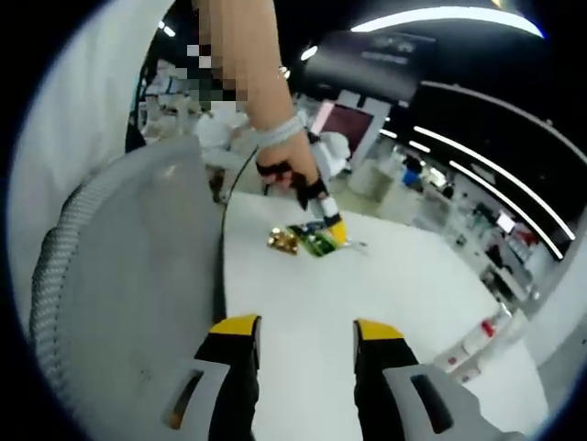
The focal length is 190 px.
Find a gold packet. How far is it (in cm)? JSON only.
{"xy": [282, 241], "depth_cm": 40.0}
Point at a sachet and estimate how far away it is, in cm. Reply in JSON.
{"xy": [316, 242], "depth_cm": 44.5}
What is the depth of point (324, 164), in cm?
31.6
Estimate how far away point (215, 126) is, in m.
1.306
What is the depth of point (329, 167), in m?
0.317
